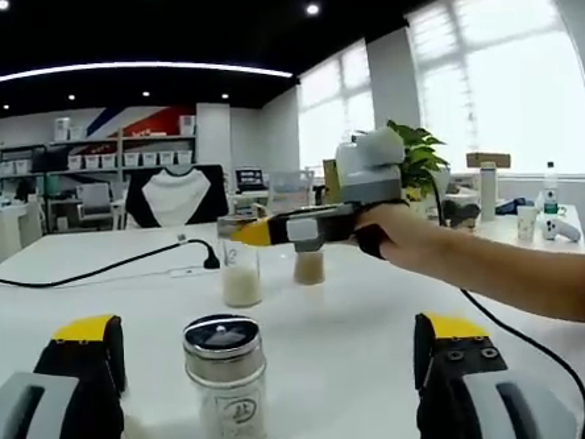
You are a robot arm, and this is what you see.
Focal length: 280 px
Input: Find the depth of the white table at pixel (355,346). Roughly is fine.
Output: Around 26cm.
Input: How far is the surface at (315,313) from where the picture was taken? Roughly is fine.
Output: I'd say 34cm.
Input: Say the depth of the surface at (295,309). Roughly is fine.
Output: Looks like 36cm.
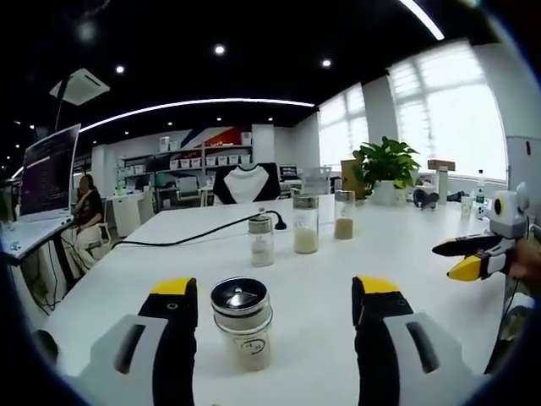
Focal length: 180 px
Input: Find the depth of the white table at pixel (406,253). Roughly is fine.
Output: Around 30cm.
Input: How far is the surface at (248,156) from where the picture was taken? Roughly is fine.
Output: I'd say 506cm.
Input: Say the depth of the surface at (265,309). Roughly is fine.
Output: Looks like 11cm.
